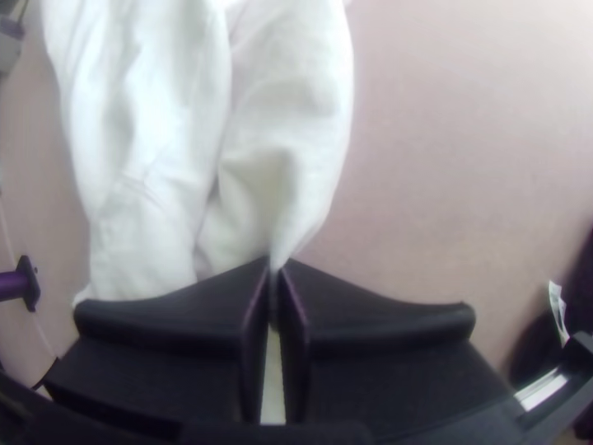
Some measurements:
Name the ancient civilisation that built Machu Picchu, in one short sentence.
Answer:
Machu Picchu was built by the Inca.
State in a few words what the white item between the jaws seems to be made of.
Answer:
Soft woven fabric
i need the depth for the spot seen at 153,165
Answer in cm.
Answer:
10.8 centimeters.
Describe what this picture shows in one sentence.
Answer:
A dark two-jawed gripper is closed on a piece of white cloth above a plain pinkish-beige surface, with a few dark objects at the edges of the view.
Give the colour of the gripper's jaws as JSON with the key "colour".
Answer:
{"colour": "black"}
